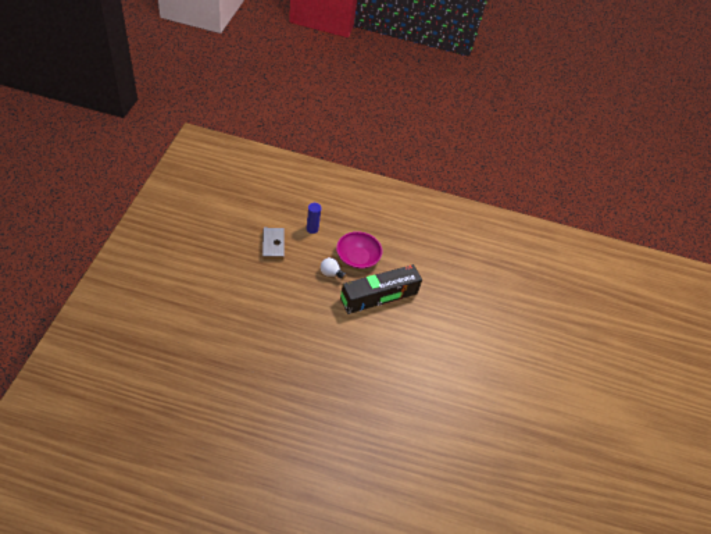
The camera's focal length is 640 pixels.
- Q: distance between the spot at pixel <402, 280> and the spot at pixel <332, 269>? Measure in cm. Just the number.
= 11.9
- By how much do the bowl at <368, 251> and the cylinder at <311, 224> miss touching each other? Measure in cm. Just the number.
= 4.8
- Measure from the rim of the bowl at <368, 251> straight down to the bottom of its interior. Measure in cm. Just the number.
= 1.8
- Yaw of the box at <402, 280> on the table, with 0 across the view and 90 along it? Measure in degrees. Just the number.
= 23
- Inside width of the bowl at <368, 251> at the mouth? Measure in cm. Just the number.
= 7.6
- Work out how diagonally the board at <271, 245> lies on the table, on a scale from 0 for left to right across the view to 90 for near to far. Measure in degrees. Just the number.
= 86
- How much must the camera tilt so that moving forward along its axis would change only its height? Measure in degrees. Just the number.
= 38
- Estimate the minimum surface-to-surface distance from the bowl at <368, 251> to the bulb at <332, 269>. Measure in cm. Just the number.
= 1.1
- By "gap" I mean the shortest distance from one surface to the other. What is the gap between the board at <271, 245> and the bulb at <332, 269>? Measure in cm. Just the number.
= 6.5
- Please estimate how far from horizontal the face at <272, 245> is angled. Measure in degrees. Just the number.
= 5
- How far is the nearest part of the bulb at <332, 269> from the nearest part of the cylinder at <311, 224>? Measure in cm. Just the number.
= 7.5
